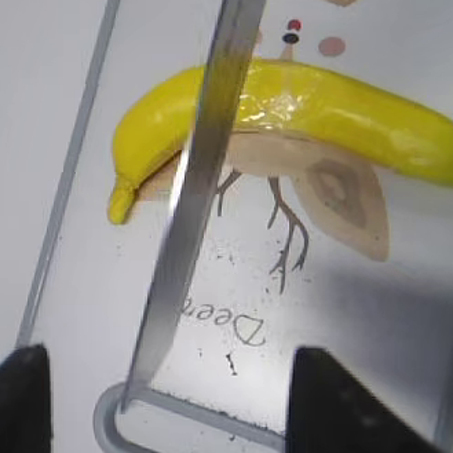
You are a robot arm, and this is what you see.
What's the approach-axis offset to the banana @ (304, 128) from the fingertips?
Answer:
The banana @ (304, 128) is 20.2 cm ahead.
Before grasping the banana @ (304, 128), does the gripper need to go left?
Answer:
No.
